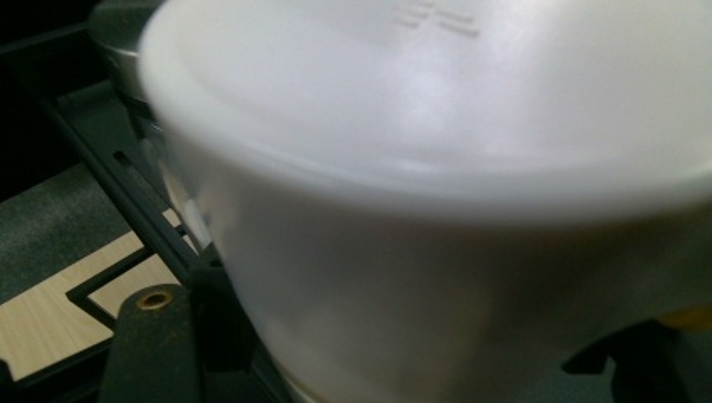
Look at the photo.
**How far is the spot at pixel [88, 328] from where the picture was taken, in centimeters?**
Roughly 44.3 centimeters

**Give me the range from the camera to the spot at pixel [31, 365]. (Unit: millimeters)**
Roughly 407 millimeters

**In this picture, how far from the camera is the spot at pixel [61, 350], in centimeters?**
Roughly 42.2 centimeters

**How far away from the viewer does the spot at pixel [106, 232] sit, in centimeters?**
Roughly 125.8 centimeters

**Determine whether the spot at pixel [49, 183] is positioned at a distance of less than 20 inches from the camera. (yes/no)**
No

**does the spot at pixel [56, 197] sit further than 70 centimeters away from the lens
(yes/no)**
Yes

